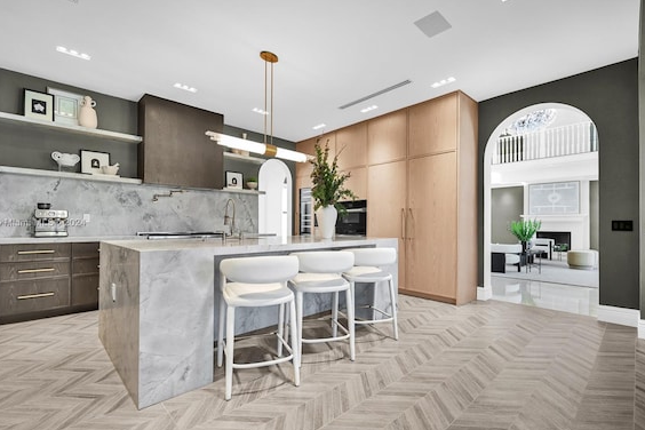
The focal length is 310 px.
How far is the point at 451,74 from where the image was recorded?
382 centimetres

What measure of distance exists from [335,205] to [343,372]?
1.56 meters

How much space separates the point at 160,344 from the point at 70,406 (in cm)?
60

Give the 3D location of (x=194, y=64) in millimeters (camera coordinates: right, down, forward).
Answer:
(-1406, -1646, 3419)

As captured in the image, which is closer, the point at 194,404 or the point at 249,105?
the point at 194,404

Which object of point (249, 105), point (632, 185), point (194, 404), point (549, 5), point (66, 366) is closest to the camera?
point (194, 404)

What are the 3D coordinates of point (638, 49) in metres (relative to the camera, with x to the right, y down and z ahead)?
(3.02, -1.58, 3.24)

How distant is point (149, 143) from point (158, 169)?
14.3 inches

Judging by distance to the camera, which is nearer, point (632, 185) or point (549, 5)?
point (549, 5)

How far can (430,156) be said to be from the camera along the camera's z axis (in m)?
4.51

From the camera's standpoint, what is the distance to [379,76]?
3.81m

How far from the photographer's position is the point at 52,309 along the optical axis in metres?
3.22

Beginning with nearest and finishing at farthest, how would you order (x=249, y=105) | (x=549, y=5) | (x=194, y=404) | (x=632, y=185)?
(x=194, y=404), (x=549, y=5), (x=632, y=185), (x=249, y=105)

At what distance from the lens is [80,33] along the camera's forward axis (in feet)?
9.28

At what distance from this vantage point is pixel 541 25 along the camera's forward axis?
2.91m

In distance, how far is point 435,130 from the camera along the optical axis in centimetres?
449

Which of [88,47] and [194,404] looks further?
[88,47]

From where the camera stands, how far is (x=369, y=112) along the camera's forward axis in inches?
200

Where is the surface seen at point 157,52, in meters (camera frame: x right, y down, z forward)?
(-1.69, -1.65, 3.15)

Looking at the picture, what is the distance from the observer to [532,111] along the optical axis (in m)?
4.42

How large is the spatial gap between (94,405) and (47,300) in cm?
221

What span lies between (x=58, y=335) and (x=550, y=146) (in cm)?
1181

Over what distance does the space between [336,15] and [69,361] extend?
346 centimetres
